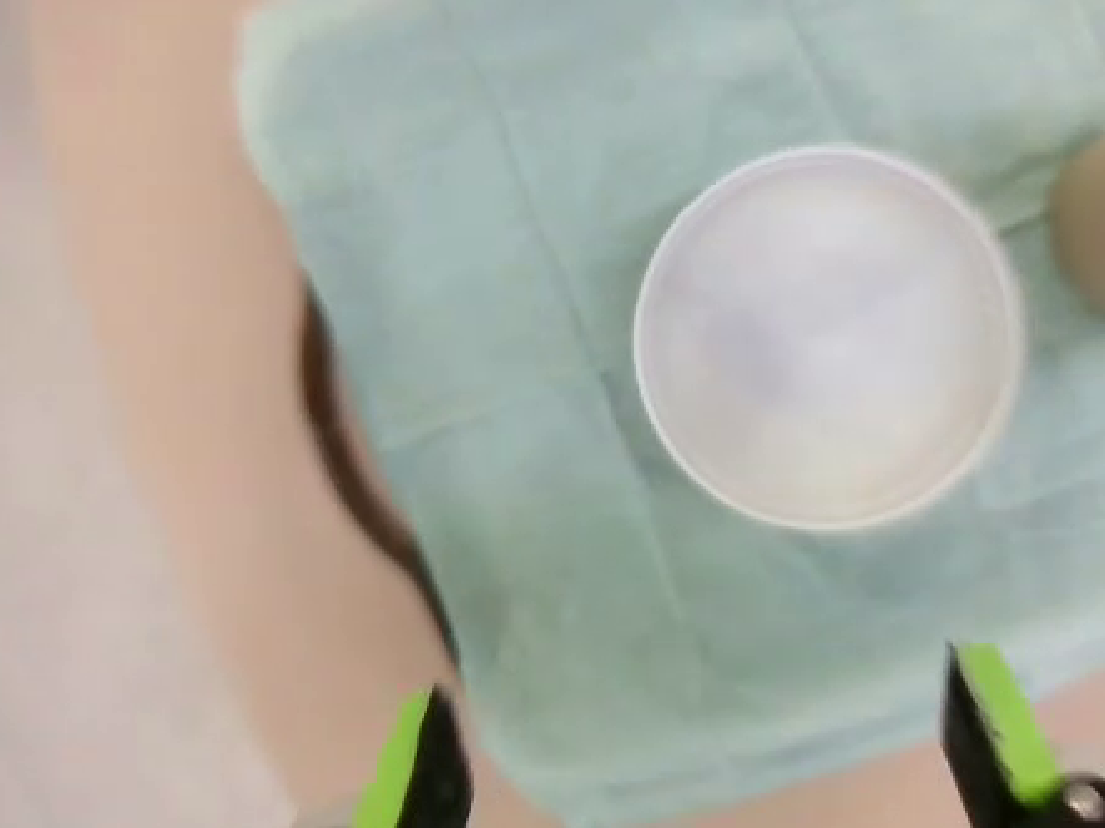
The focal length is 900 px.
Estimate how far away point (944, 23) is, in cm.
30.7
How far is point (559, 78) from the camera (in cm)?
31.3
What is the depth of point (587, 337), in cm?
32.0
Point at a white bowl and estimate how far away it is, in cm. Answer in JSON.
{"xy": [831, 342], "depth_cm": 30.6}
